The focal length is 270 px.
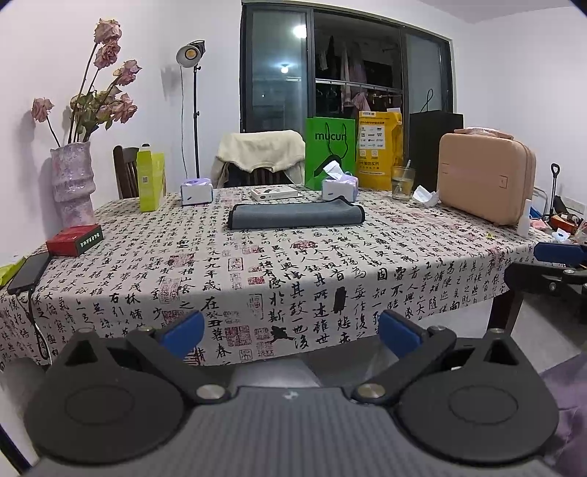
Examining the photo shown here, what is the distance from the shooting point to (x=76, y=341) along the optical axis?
2.72 inches

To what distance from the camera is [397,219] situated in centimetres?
62.5

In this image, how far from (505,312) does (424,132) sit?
697mm

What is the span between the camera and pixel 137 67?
1.883 ft

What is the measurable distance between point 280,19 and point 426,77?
5.517ft

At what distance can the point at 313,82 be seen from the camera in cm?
221.5

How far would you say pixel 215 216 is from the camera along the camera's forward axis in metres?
0.668

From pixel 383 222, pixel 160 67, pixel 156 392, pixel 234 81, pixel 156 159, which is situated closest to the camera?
pixel 156 392

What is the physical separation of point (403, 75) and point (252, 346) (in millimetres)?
3031

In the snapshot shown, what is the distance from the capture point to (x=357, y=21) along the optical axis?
81.88 inches

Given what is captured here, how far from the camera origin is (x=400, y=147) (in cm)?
98.9

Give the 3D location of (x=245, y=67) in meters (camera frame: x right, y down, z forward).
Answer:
(-0.404, -1.555, 2.028)

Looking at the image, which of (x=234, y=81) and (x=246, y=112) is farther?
(x=246, y=112)

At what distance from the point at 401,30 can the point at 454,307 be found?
3061 mm

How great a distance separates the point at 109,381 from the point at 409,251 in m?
0.469

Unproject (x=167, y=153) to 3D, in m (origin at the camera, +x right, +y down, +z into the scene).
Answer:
(-0.895, -0.647, 1.749)

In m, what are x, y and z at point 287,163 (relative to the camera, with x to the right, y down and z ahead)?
(-0.029, -0.526, 1.748)

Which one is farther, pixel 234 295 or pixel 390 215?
pixel 390 215

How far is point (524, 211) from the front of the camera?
0.504 meters

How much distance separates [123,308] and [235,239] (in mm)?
246

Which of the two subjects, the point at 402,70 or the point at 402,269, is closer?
the point at 402,269

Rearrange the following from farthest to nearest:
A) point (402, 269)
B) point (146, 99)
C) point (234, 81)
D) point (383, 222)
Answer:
point (234, 81) → point (146, 99) → point (383, 222) → point (402, 269)

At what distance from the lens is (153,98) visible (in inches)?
57.74
